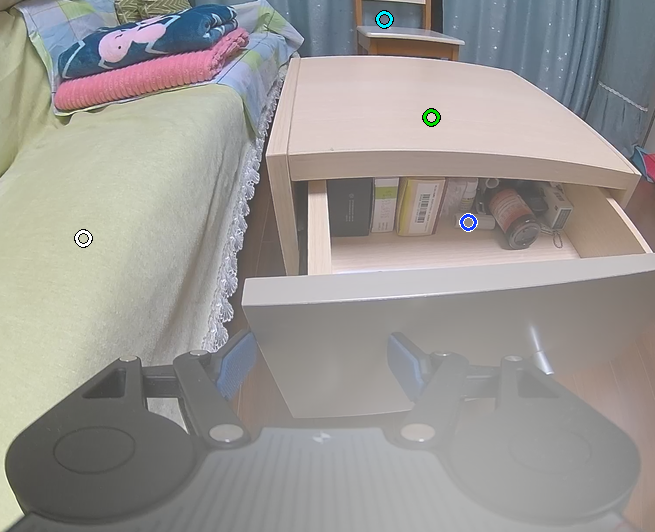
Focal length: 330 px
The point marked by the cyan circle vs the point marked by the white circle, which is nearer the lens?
The point marked by the white circle.
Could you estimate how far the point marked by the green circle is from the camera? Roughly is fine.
25 cm.
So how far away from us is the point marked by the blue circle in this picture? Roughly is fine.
32 cm.
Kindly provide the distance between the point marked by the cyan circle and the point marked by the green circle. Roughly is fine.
141 cm.
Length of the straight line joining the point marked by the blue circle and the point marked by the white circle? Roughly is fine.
40 cm.
